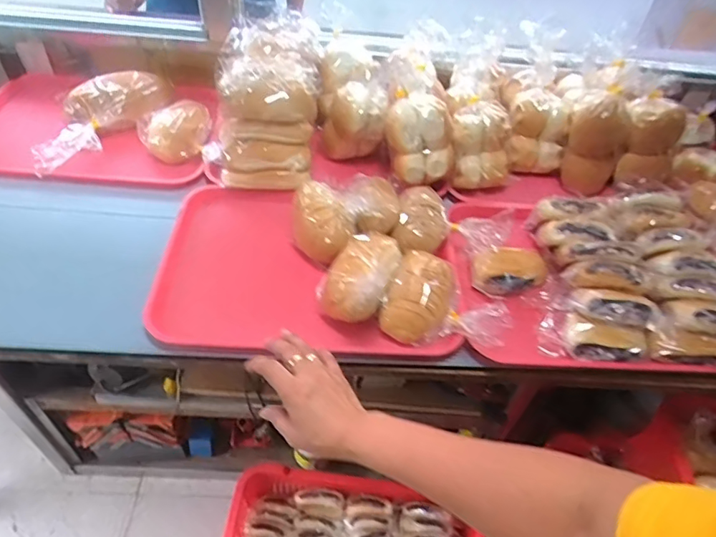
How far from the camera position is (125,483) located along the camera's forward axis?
118.7 centimetres

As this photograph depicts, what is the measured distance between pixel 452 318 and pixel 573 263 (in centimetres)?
19.7

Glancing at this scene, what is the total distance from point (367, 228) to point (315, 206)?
3.19 inches

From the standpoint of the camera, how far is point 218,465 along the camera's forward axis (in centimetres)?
121.4

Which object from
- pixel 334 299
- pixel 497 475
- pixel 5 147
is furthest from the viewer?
pixel 5 147

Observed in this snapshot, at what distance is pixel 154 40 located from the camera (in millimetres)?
1001

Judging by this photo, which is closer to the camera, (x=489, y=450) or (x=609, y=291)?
(x=489, y=450)

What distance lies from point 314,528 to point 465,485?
82.0cm

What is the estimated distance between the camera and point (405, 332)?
63.0 centimetres

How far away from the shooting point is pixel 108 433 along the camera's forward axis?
3.525ft

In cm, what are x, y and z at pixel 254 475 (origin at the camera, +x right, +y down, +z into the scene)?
(-22.1, 44.3, 106.3)

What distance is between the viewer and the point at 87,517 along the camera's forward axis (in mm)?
1135

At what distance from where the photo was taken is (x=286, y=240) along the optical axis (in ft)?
2.47

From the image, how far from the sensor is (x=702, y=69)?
102.8cm

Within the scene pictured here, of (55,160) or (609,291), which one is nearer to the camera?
(609,291)

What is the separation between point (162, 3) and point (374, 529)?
4.860ft

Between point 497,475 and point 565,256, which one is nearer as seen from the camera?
point 497,475

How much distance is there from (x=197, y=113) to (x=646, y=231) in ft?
2.47

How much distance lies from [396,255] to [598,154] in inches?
17.79

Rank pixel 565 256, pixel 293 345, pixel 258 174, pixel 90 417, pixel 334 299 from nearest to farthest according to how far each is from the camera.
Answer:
pixel 293 345, pixel 334 299, pixel 565 256, pixel 258 174, pixel 90 417

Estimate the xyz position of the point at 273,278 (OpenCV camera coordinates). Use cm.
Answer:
(-12.1, 1.4, 71.2)

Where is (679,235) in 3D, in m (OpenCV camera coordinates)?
(0.466, -0.048, 0.722)

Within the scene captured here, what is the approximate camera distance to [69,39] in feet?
3.11
